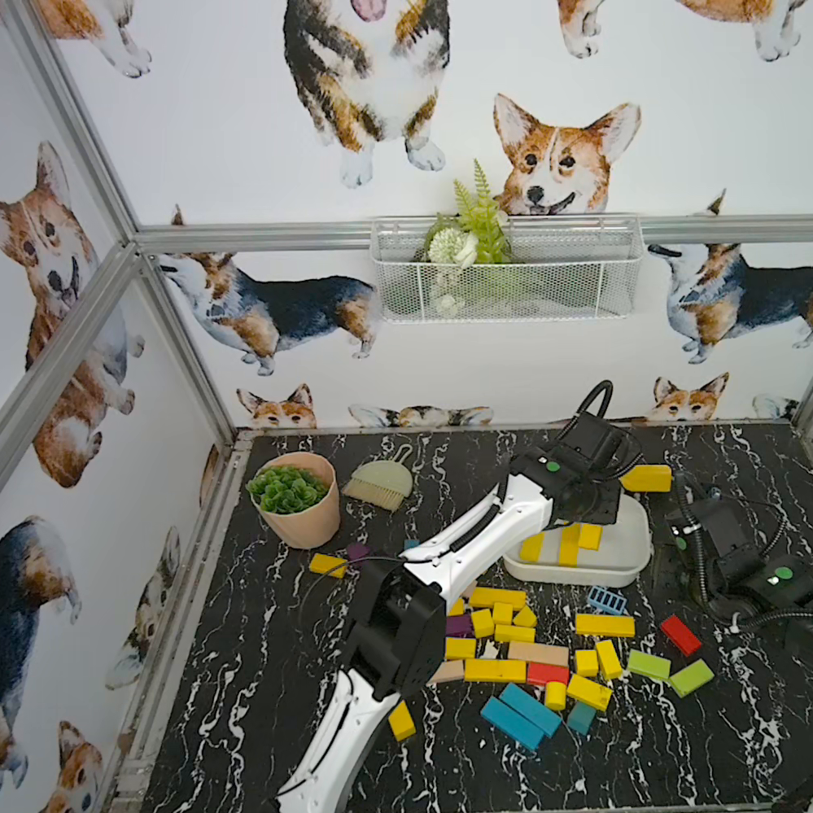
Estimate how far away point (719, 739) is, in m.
0.852
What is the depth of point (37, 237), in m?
0.756
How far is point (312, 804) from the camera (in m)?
0.632
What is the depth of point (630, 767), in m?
0.827
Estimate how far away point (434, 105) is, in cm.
82.9
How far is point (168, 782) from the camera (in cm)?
82.3
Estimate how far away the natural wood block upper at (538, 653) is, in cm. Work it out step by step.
Real size: about 9.2 cm
Edge pixels: (508, 649), (569, 657)
Size in the image = sqrt((569 - 508)^2 + (657 - 649)^2) = 62 px
Focal length: about 610 px
Distance = focal length * real size / size in the image = 610 * 9.2 / 62 = 90.5 cm
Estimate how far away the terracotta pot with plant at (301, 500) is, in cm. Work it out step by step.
Real size: about 13.3 cm
Edge pixels: (266, 523), (336, 476)
Size in the image = sqrt((336 - 266)^2 + (523 - 476)^2) = 84 px
Distance = focal length * real size / size in the image = 610 * 13.3 / 84 = 96.6 cm
